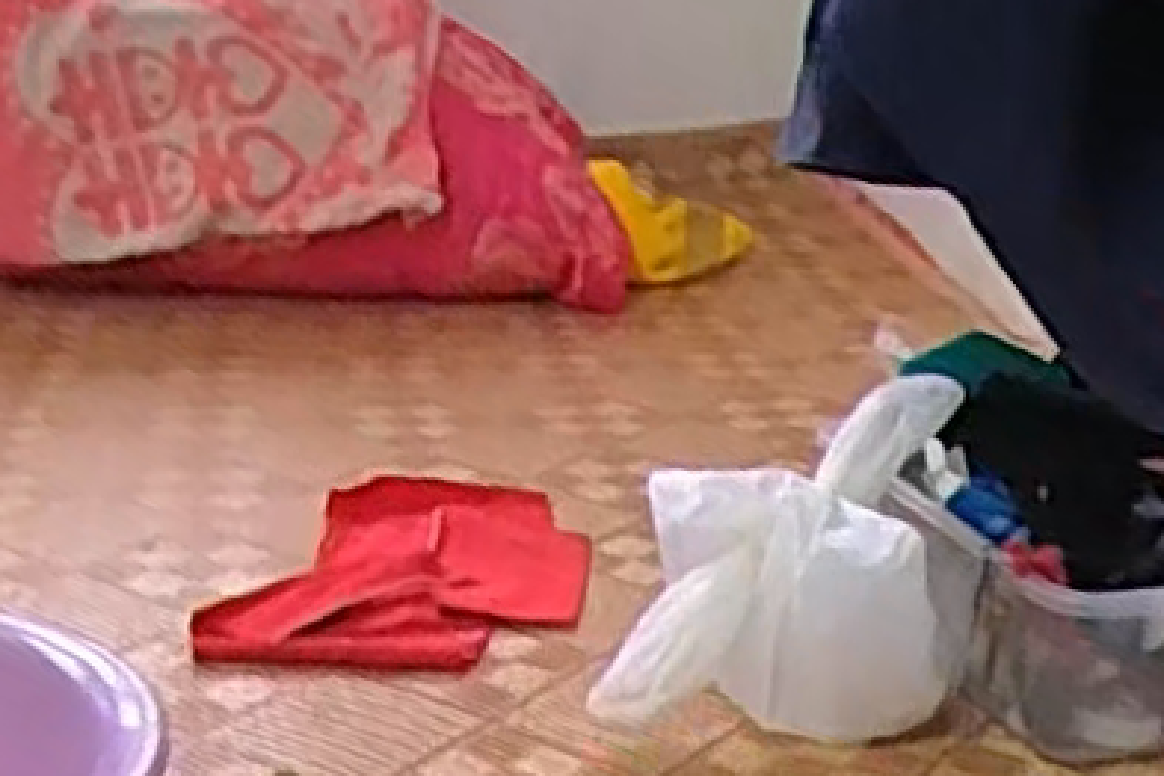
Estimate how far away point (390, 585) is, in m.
1.136
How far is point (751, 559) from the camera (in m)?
0.939
